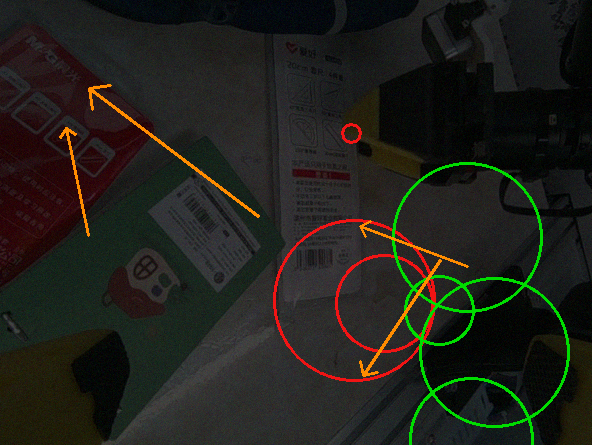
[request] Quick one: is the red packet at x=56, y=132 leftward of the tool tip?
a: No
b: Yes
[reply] b: Yes
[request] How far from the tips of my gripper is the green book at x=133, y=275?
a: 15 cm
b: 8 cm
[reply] a: 15 cm
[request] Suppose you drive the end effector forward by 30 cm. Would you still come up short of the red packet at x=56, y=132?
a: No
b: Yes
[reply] a: No
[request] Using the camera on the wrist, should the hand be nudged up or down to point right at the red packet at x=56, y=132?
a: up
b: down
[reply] a: up
